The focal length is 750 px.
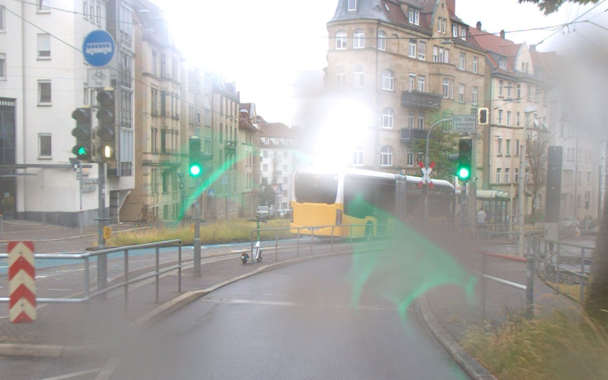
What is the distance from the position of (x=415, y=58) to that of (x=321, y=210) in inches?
1737

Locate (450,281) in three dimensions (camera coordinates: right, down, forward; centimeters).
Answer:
(329, 197, 1706)

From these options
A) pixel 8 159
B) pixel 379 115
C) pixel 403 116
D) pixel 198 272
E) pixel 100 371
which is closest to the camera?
pixel 100 371

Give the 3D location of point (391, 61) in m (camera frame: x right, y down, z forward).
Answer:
(8.06, -11.29, 70.35)

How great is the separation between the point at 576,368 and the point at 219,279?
37.2 ft

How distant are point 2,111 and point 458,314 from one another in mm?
41727

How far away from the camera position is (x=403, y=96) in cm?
7185

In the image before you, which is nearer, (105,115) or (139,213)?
(105,115)

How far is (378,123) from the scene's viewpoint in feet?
205

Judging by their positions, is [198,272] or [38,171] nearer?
[198,272]

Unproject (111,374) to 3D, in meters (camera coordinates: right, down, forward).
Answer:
(-1.71, 1.56, 6.58)

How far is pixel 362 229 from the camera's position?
115 ft

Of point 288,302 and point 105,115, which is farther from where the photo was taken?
point 105,115

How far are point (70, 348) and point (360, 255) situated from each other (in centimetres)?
2043

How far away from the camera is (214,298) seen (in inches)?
517

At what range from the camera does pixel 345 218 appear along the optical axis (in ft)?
109

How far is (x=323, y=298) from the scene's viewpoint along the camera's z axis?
13389 mm

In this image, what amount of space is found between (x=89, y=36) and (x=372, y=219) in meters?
24.9

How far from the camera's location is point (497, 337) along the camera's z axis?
8110mm

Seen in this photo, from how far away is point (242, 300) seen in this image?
1302 centimetres

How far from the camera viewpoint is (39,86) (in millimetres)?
47215

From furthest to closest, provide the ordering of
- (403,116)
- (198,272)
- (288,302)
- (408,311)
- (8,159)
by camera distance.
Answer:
(403,116), (8,159), (198,272), (288,302), (408,311)

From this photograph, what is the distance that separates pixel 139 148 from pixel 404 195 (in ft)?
101
